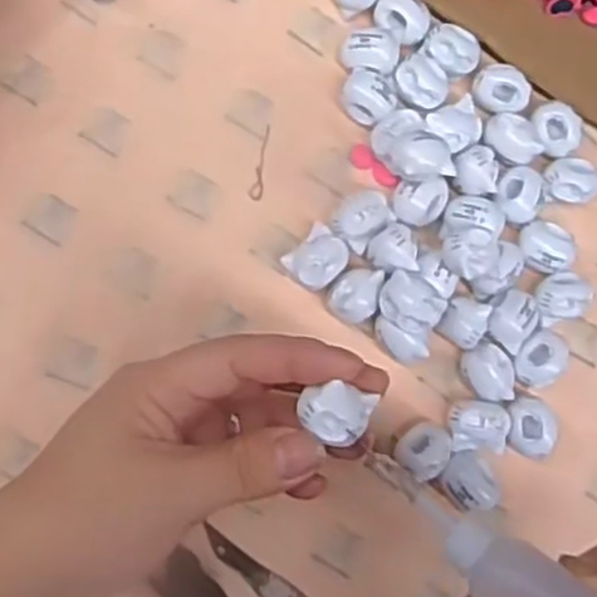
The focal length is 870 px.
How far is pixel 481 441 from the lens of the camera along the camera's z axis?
1.210 ft

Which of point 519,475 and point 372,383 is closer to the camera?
point 372,383

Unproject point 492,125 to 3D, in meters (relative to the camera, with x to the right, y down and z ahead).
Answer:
(0.084, -0.076, 0.384)

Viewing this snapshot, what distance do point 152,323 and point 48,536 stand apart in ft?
0.365

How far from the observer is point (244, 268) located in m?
0.368

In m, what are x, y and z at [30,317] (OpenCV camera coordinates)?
(-0.109, 0.008, 0.349)

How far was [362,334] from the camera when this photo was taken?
0.374 meters

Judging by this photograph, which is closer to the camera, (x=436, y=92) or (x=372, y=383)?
(x=372, y=383)

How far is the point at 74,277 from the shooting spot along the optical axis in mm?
354

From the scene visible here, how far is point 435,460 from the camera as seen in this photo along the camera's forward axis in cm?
36.3

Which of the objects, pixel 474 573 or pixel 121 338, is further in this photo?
pixel 121 338

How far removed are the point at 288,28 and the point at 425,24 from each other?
2.37 inches

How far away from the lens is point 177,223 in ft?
1.196

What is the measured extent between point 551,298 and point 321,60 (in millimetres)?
144

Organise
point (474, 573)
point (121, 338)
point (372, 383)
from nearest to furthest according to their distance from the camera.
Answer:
point (474, 573) < point (372, 383) < point (121, 338)

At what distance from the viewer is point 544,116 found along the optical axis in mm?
387

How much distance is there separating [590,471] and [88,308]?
0.226m

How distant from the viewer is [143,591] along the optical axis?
0.345 meters

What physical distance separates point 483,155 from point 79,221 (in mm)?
173

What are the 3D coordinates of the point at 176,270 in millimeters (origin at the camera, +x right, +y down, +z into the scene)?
(-52, -12, 363)

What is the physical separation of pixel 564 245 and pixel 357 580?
6.55 inches

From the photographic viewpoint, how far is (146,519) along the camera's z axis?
10.71 inches

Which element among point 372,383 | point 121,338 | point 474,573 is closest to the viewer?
point 474,573
